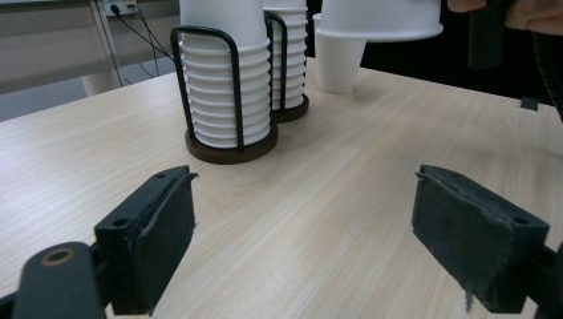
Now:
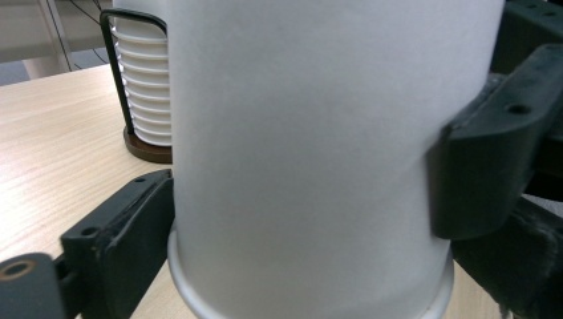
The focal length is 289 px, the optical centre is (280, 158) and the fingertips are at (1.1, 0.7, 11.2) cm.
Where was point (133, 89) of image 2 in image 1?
[196, 97]
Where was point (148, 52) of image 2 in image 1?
[211, 62]
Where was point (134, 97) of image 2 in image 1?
[197, 104]
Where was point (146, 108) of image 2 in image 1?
[207, 113]
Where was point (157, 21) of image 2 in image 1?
[222, 34]
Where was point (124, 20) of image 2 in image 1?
[191, 35]
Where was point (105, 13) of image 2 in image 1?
[175, 31]
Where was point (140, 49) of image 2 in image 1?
[204, 60]
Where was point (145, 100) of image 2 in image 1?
[207, 106]
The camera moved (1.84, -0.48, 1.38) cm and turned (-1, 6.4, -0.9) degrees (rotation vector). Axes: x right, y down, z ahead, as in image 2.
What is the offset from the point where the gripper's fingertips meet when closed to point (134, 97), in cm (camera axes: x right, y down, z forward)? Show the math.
Same point in image 1: (197, 104)
Lens distortion: small
Without the rotation = (197, 104) rotated by (1, -6.4, 0.9) degrees = (161, 95)
Disparity in x = 161 - 134 = 27 px
Pixels from centre = 161 - 280 = -119 px
Depth = (focal length * move right - pixels from centre * move ahead) / disparity = (289 * 1.84 - (-119) * 1.38) / 27 = (531.76 - (-164.22)) / 27 = 695.98 / 27 = 25.8 cm
Right of the camera = (x - centre x) * depth / focal length = (134 - 280) * 25.8 / 289 = -13.0 cm
Down from the camera = (y - centre y) * depth / focal length = (97 - 158) * 25.8 / 289 = -5.4 cm
From the fingertips = (right, down, depth) - fingertips = (-13.0, -5.4, 25.8) - (1.1, 0.7, 11.2) = (-14.1, -6.1, 14.6) cm
Would closing now pinch that exact spot? no
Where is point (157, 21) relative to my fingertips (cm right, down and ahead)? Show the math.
Same point in image 1: (222, 34)
Lens distortion: small
Without the rotation = (222, 34) rotated by (1, -6.4, 0.9) degrees = (189, 23)
Disparity in x = 189 - 157 = 32 px
Pixels from centre = 189 - 280 = -91 px
Depth = (focal length * move right - pixels from centre * move ahead) / disparity = (289 * 1.84 - (-91) * 1.38) / 32 = (531.76 - (-125.58)) / 32 = 657.34 / 32 = 20.5 cm
Right of the camera = (x - centre x) * depth / focal length = (157 - 280) * 20.5 / 289 = -8.7 cm
Down from the camera = (y - centre y) * depth / focal length = (21 - 158) * 20.5 / 289 = -9.7 cm
From the fingertips = (right, down, depth) - fingertips = (-8.7, -9.7, 20.5) - (1.1, 0.7, 11.2) = (-9.8, -10.4, 9.3) cm
Would closing now pinch that exact spot? no
